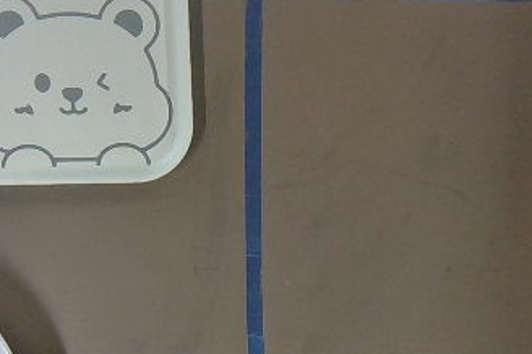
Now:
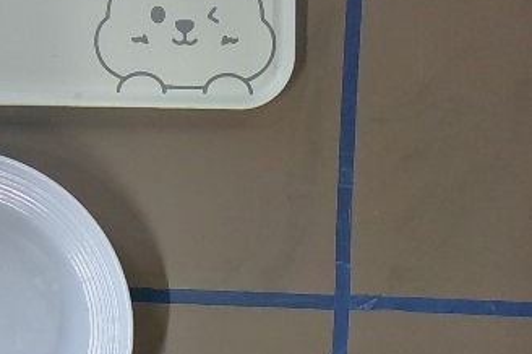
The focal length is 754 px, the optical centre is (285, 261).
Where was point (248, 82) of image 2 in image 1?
[145, 151]
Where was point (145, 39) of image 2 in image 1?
[29, 110]
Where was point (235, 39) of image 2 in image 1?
[129, 107]
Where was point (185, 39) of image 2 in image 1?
[74, 108]
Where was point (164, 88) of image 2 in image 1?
[54, 161]
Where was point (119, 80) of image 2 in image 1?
[3, 154]
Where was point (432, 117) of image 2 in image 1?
[340, 181]
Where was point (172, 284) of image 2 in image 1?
out of view
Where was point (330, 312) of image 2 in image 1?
out of view
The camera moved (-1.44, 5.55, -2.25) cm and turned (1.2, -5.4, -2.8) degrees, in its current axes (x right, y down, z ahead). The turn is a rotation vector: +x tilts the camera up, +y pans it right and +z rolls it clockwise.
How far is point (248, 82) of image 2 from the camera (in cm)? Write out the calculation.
In image 1: (145, 151)
Lens distortion: small
Without the rotation = (145, 151) rotated by (-1.2, 5.4, 2.8) degrees = (223, 163)
Parallax in y = 163 − 82 = 81 px
Pixels from centre = 163 − 261 = -98 px
Depth = (focal length × move down − pixels from centre × move ahead) / parallax = (754 × 5.55 − (-98) × (-2.25)) / 81 = (4184.7 − 220.5) / 81 = 3964.2 / 81 = 48.9 cm
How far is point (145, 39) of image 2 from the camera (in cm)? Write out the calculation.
In image 1: (29, 110)
Lens distortion: small
Without the rotation = (29, 110) rotated by (-1.2, 5.4, 2.8) degrees = (114, 120)
Parallax in y = 120 − 39 = 81 px
Pixels from centre = 120 − 261 = -141 px
Depth = (focal length × move down − pixels from centre × move ahead) / parallax = (754 × 5.55 − (-141) × (-2.25)) / 81 = (4184.7 − 317.25) / 81 = 3867.45 / 81 = 47.7 cm
